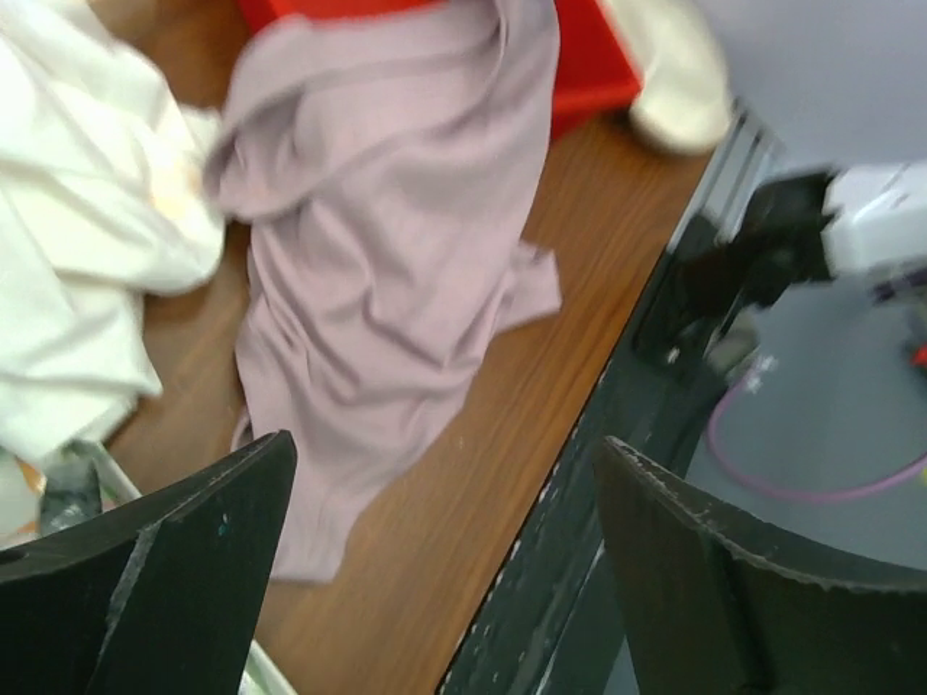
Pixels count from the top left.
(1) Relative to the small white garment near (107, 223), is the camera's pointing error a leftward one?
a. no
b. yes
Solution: a.
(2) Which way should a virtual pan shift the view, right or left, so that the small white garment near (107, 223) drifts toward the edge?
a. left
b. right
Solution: b.
